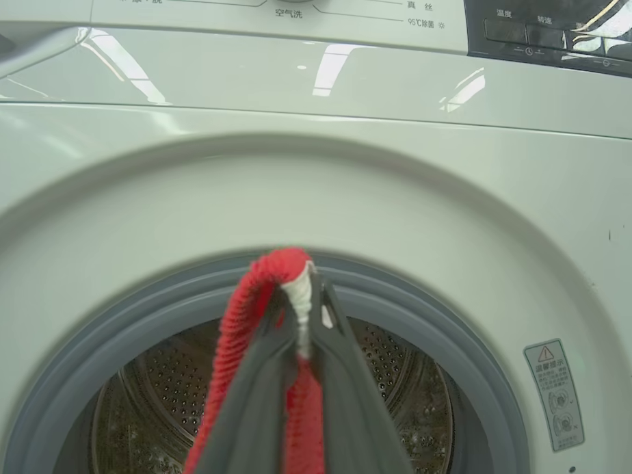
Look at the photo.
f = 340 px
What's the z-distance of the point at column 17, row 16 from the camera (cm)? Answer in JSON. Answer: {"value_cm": 16.8}
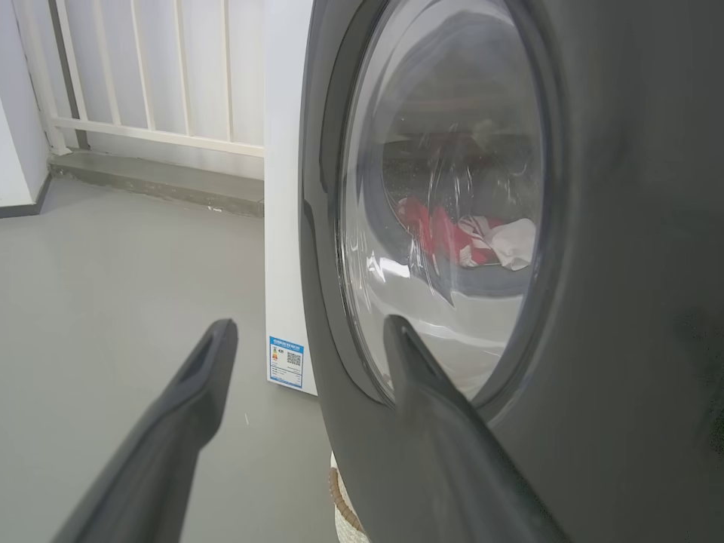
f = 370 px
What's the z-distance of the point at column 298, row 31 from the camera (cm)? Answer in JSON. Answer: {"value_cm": 41.4}
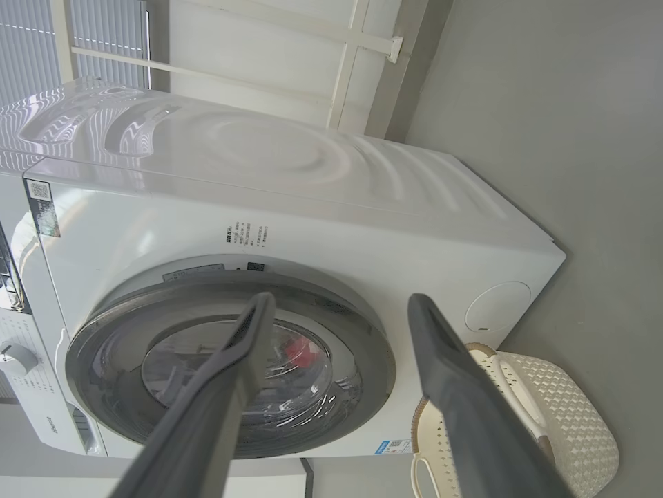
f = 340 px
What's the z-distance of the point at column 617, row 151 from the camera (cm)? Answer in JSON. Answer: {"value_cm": 48.9}
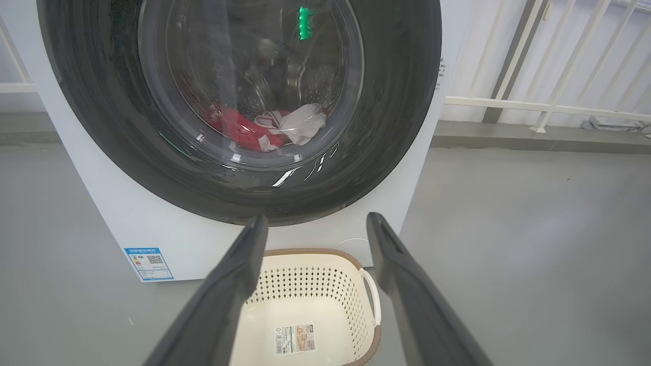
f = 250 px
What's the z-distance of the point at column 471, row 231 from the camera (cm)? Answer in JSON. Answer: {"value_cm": 84.8}
